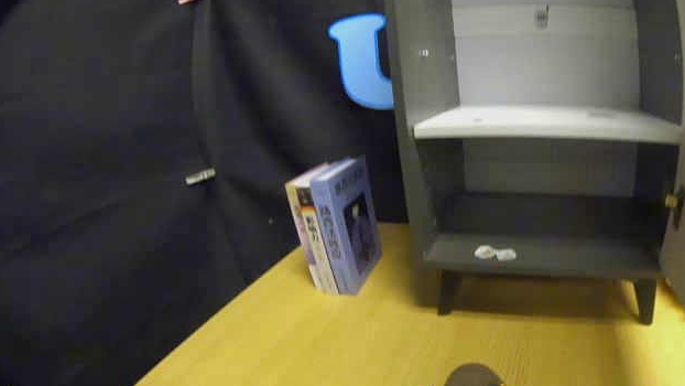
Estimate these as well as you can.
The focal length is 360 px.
Which lies at a shorter distance from the camera: pixel x=517, y=265 or pixel x=238, y=268?
(a) pixel x=238, y=268
(b) pixel x=517, y=265
Answer: (b)
How far is pixel x=173, y=378 to pixel x=659, y=291?
(a) 165 centimeters
(b) 321 centimeters
(c) 624 centimeters
(d) 85 centimeters
Answer: (d)
How far is it from pixel x=659, y=89 over to pixel x=270, y=307?
(a) 156 centimeters
(b) 80 centimeters
Answer: (b)
Kindly provide the distance between pixel x=517, y=265 and pixel x=238, y=268.
(a) 435 centimeters
(b) 101 centimeters
(c) 268 centimeters
(d) 165 centimeters
Answer: (b)
